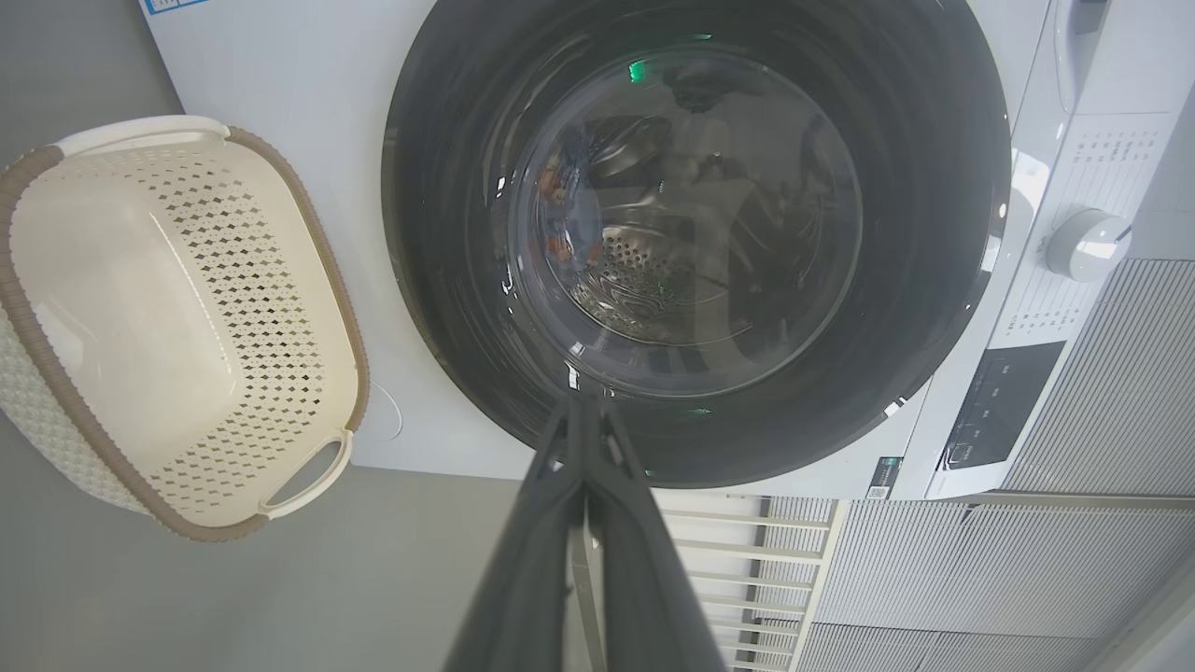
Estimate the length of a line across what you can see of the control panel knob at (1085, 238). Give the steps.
Actual size: about 5.2 cm
Endpoints: (1066, 277), (1101, 210)
Size in the image = sqrt((1101 - 1066)^2 + (277 - 210)^2) = 76 px
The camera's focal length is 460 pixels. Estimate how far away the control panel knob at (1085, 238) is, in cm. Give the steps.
Distance = focal length * actual size / size in the image = 460 * 5.2 / 76 = 31.5 cm
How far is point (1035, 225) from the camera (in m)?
0.325
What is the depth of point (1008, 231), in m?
0.329
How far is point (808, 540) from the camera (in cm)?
149.6
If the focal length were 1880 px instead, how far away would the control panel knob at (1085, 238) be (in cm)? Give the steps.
Distance = focal length * actual size / size in the image = 1880 * 5.2 / 76 = 128.6 cm
